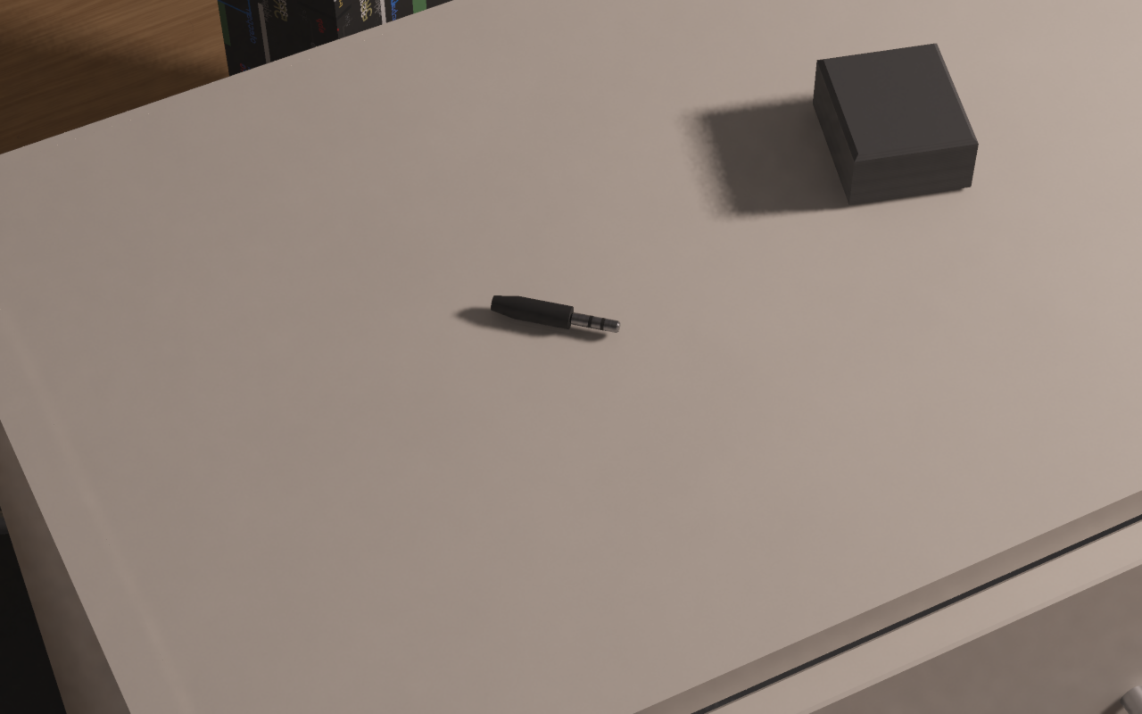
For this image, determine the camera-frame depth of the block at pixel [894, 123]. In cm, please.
70.5 cm.
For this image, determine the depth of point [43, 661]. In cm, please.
102.8 cm.
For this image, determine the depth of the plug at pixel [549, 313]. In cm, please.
68.0 cm.
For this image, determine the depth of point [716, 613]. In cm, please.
62.5 cm.
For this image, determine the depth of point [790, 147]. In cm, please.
72.8 cm.
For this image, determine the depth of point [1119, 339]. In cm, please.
68.1 cm.
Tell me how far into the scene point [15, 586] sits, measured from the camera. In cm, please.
105.2 cm.
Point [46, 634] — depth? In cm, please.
86.1 cm.
